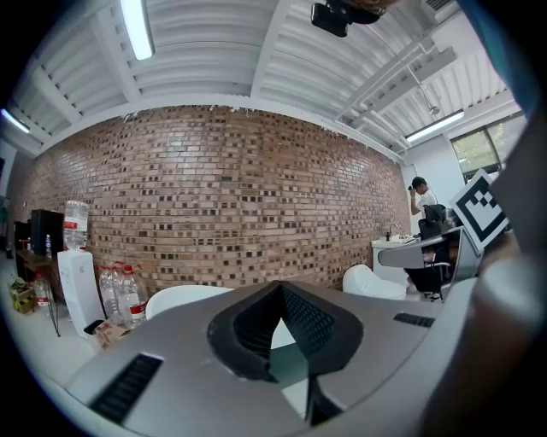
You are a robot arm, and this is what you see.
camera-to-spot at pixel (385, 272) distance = 1332 millimeters.
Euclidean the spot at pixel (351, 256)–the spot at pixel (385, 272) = 582 millimeters.
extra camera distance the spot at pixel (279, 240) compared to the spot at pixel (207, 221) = 175 millimeters.
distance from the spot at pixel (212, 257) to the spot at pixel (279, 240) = 601 millimeters.
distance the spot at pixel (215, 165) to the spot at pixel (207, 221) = 514 millimeters.
